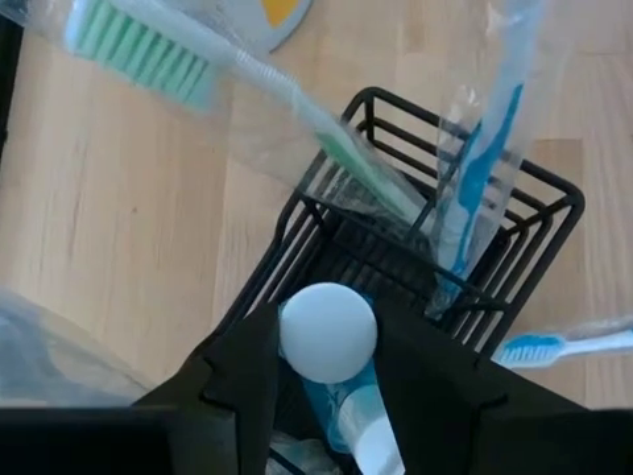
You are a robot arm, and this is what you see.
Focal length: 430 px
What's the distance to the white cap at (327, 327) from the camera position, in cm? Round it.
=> Roughly 9 cm from the viewpoint.
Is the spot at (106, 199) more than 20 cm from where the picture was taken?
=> yes
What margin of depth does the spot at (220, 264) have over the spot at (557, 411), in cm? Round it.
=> Depth difference is 18 cm.
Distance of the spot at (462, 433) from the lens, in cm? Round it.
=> 6 cm, roughly.
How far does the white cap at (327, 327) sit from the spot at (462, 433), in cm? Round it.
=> 4 cm
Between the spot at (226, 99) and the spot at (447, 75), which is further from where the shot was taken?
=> The spot at (447, 75) is the farther one.
